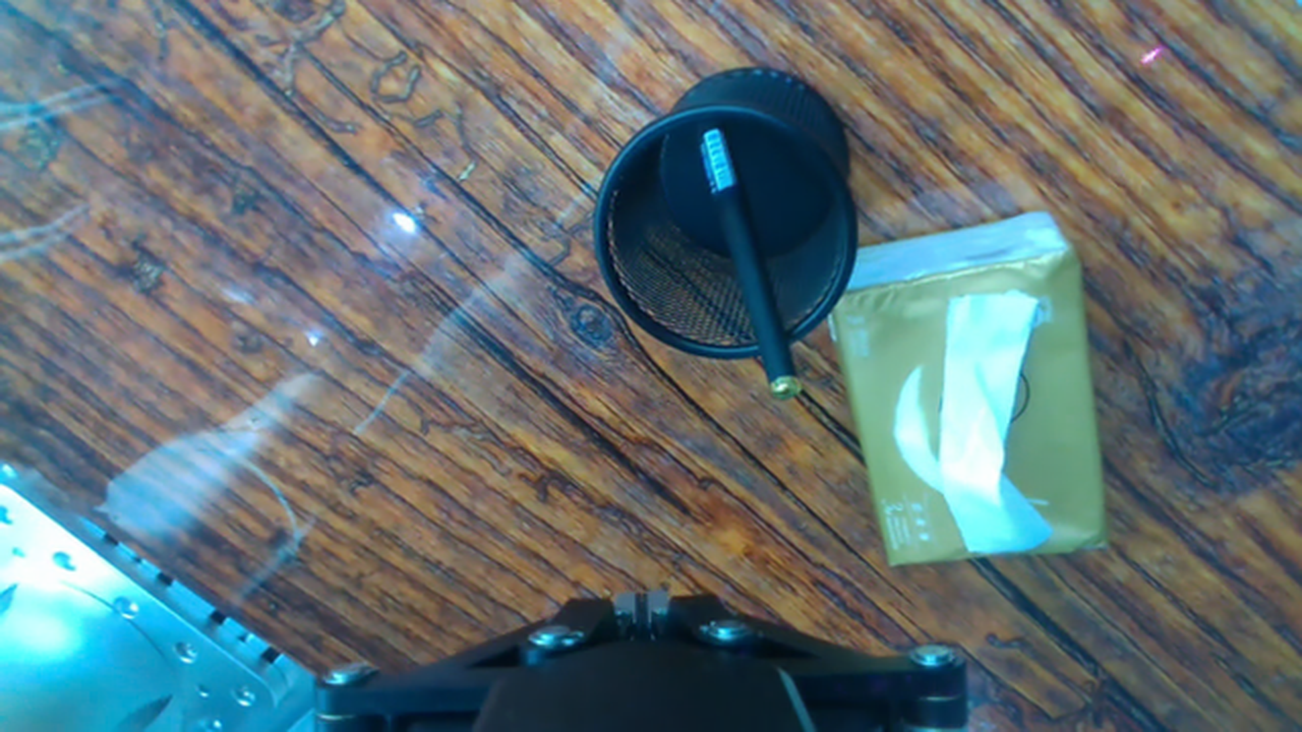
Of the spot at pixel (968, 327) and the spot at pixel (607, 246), the spot at pixel (607, 246) is higher.
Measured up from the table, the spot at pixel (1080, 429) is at 0.05 meters.
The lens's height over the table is 0.39 meters.
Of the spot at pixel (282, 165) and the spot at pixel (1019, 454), the spot at pixel (1019, 454) is higher.
